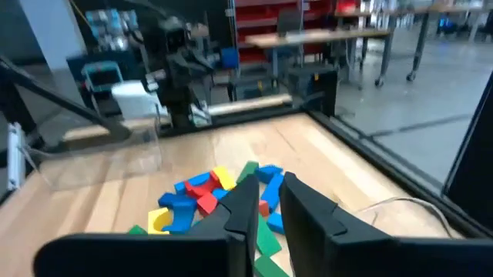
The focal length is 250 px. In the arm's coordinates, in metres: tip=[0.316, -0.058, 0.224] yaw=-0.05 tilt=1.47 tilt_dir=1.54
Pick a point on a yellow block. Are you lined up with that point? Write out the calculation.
Yellow block: pixel (159, 216)
Where the gripper would land, going straight down: below the picture
Error right in the picture: about -0.173 m
Error up in the picture: about 0.200 m
Picture right, in the arm's axes = (cos(yaw), sin(yaw)) = (cos(-0.05), sin(-0.05)) = (0.999, -0.050)
Picture up, in the arm's axes = (-sin(yaw), cos(yaw)) = (0.050, 0.999)
Move = error right * picture right + error up * picture up = -0.173 * (0.999, -0.050) + 0.200 * (0.050, 0.999) = (-0.163, 0.208) m
New position = tip + move = (0.316, -0.058) + (-0.163, 0.208) = (0.153, 0.150) m
Distance to move = sqrt((-0.163)^2 + 0.208^2) = 0.264 m
Lined up (within 0.02 m)? 0.264 >= 0.02, so no
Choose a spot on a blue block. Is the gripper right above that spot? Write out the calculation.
Blue block: pixel (274, 221)
Where the gripper would land, going straight down: below the picture
Error right in the picture: about 0.002 m
Error up in the picture: about 0.189 m
Picture right, in the arm's axes = (cos(yaw), sin(yaw)) = (cos(-0.05), sin(-0.05)) = (0.999, -0.050)
Picture up, in the arm's axes = (-sin(yaw), cos(yaw)) = (0.050, 0.999)
Move = error right * picture right + error up * picture up = 0.002 * (0.999, -0.050) + 0.189 * (0.050, 0.999) = (0.011, 0.189) m
New position = tip + move = (0.316, -0.058) + (0.011, 0.189) = (0.327, 0.131) m
Distance to move = sqrt(0.011^2 + 0.189^2) = 0.189 m
Lined up (within 0.02 m)? 0.189 >= 0.02, so no
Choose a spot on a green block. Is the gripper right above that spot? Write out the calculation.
Green block: pixel (269, 247)
Where the gripper would land, going straight down: below the picture
Error right in the picture: about -0.009 m
Error up in the picture: about 0.152 m
Picture right, in the arm's axes = (cos(yaw), sin(yaw)) = (cos(-0.05), sin(-0.05)) = (0.999, -0.050)
Picture up, in the arm's axes = (-sin(yaw), cos(yaw)) = (0.050, 0.999)
Move = error right * picture right + error up * picture up = -0.009 * (0.999, -0.050) + 0.152 * (0.050, 0.999) = (-0.001, 0.152) m
New position = tip + move = (0.316, -0.058) + (-0.001, 0.152) = (0.315, 0.094) m
Distance to move = sqrt((-0.001)^2 + 0.152^2) = 0.152 m
Lined up (within 0.02 m)? 0.152 >= 0.02, so no
